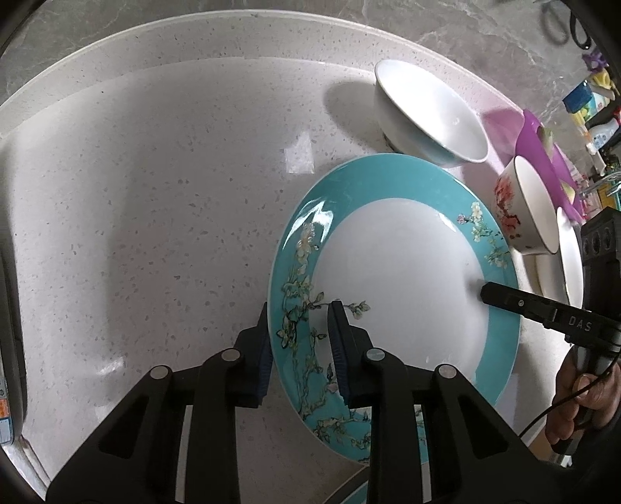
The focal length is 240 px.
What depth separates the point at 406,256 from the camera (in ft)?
0.586

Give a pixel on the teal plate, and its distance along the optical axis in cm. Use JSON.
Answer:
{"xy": [392, 271], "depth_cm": 17.3}

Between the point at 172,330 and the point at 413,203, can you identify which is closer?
the point at 172,330

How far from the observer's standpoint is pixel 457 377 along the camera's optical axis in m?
0.062

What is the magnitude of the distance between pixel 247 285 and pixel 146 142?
0.157 metres

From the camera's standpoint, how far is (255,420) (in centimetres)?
13.1

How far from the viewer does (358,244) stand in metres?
0.171

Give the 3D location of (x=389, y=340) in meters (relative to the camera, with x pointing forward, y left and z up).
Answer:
(0.158, -0.062, -0.061)

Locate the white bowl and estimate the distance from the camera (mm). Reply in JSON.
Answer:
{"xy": [427, 116], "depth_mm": 221}

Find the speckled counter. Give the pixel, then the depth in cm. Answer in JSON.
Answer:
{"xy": [155, 194], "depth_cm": 15.8}

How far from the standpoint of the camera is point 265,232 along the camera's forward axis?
0.555 ft

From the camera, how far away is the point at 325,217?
0.515ft

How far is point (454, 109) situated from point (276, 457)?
1.250 feet

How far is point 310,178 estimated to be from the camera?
18.8 centimetres

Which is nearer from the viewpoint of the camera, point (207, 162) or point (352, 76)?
point (207, 162)

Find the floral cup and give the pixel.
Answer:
(520, 209)

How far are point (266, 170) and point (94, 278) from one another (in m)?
0.160

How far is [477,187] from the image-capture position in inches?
9.73

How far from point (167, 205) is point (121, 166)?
0.224 ft

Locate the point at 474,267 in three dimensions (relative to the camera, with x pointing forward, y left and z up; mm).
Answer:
(193, -168, -12)
